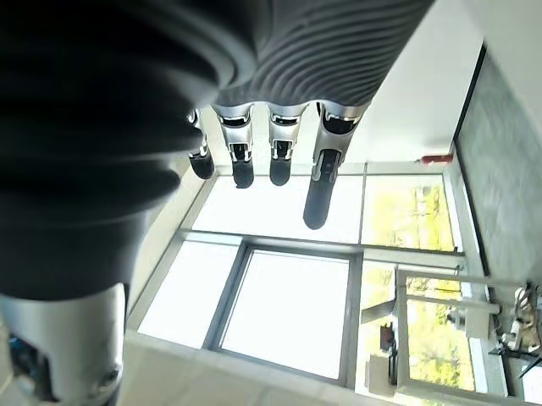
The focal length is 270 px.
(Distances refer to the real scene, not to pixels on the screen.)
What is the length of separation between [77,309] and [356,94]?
0.097 m

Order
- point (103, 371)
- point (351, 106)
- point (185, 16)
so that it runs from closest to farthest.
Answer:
point (185, 16) < point (103, 371) < point (351, 106)

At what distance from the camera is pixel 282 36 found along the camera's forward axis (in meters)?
0.065

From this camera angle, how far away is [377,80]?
3.26 inches

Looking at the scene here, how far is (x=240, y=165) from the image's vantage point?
0.563ft

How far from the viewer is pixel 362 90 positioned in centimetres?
8.5

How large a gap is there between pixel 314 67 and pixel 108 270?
75 millimetres

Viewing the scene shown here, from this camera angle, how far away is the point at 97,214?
53mm

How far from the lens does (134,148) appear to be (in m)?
0.054

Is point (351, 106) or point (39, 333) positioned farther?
point (351, 106)

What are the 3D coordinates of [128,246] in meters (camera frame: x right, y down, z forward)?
(-0.031, 0.007, 0.063)

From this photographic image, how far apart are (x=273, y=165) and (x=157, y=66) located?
5.39 inches

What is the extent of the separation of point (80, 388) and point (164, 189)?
2.15 inches

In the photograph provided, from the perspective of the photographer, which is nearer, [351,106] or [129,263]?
[129,263]

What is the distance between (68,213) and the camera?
0.166ft

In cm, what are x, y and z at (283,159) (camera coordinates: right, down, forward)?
(1.6, -3.8, 17.6)

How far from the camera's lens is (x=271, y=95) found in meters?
0.085

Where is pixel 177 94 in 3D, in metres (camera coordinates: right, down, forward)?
(-0.017, -0.026, 0.057)

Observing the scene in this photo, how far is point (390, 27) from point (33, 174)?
0.084 metres

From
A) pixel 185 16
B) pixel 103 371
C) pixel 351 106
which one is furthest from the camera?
pixel 351 106

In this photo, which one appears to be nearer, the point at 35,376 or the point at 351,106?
the point at 35,376

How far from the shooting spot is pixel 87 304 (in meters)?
0.060

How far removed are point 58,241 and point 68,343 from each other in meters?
0.026
